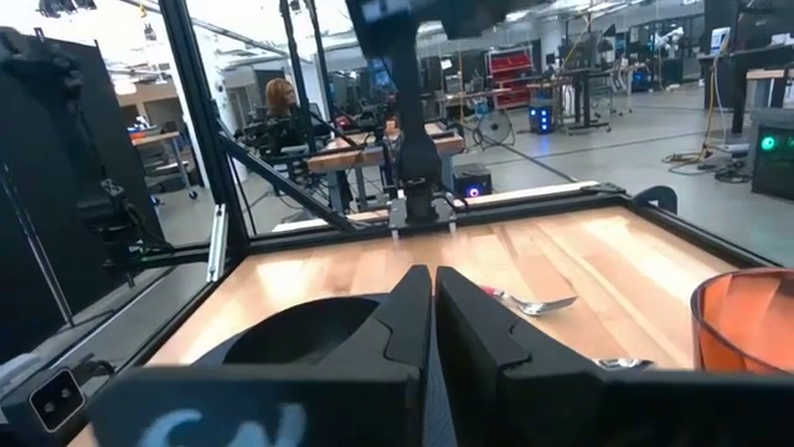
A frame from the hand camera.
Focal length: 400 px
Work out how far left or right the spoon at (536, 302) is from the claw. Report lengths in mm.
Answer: Right by 143 mm.
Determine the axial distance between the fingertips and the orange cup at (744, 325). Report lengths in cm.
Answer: Approximately 4.8 cm.
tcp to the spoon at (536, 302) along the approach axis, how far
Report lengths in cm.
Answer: Approximately 28.5 cm.
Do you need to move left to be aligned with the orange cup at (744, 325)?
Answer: No.
